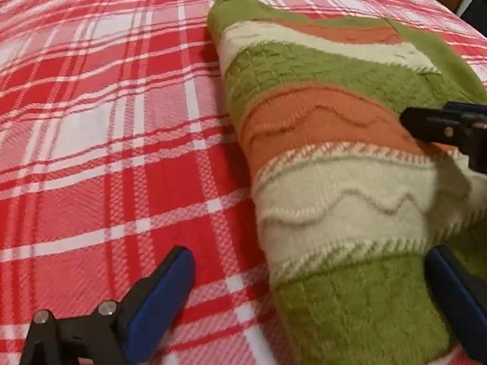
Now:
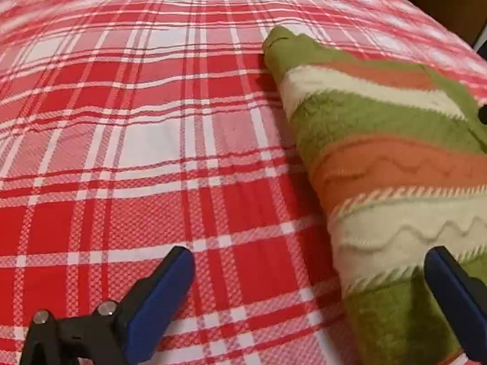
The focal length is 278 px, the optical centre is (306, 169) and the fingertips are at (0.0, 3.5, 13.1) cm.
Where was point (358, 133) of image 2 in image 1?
[292, 82]
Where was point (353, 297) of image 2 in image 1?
[280, 288]
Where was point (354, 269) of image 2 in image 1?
[282, 250]
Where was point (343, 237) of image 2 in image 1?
[267, 207]
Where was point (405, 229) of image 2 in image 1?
[351, 194]
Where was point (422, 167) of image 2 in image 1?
[375, 123]
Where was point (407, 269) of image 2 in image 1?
[355, 248]
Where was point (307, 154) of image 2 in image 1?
[235, 114]
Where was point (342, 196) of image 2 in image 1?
[267, 155]
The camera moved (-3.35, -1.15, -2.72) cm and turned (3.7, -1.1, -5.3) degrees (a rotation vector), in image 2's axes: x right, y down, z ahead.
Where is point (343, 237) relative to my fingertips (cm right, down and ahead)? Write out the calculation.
Same point in image 1: (267, 207)
Lens distortion: small
With the camera's turn undone = (267, 207) rotated by (-3.7, 1.1, 5.3) degrees = (268, 222)
Shift in x = 268 - 343 = -75 px
Pixels from centre = 268 - 306 = -38 px
Depth = (focal length × move right - pixels from centre × move ahead) / shift = (278 × (-3.35) - (-38) × (-2.72)) / (-75) = (-931.3 - 103.36) / (-75) = -1034.66 / (-75) = 13.8 cm
Right of the camera ≈ 1.9 cm
Down from the camera ≈ 3.5 cm
From the fingertips = (right, down, depth) - fingertips = (1.9, 3.5, 13.8) - (0.0, 3.5, 13.1) = (1.9, 0.0, 0.7) cm
Would the fingertips close on that exact spot? maybe
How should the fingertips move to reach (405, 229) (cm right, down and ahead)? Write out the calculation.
Same point in image 1: (351, 194)
Lens distortion: too large to triangulate
Depth ≈ 12.5 cm
Right of the camera ≈ 4.8 cm
Down from the camera ≈ 2.9 cm
From the fingertips = (right, down, depth) - fingertips = (4.8, 2.9, 12.5) - (0.0, 3.5, 13.1) = (4.8, -0.6, -0.6) cm
Would the fingertips close on that exact spot? maybe
